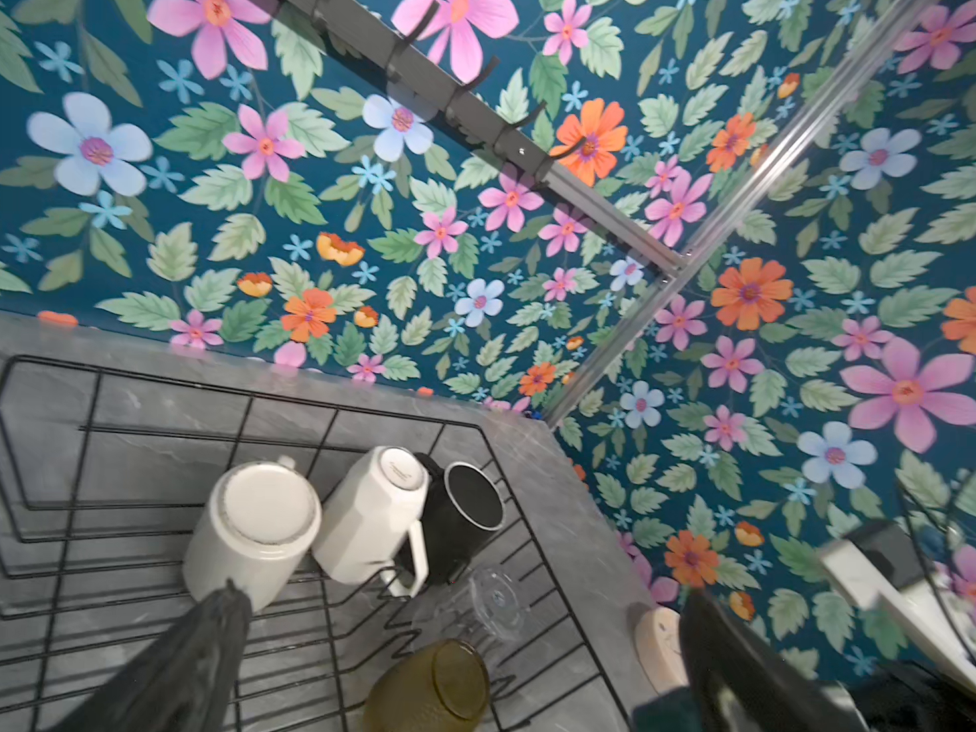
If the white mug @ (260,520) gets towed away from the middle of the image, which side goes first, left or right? left
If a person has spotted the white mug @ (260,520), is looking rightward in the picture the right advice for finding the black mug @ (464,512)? yes
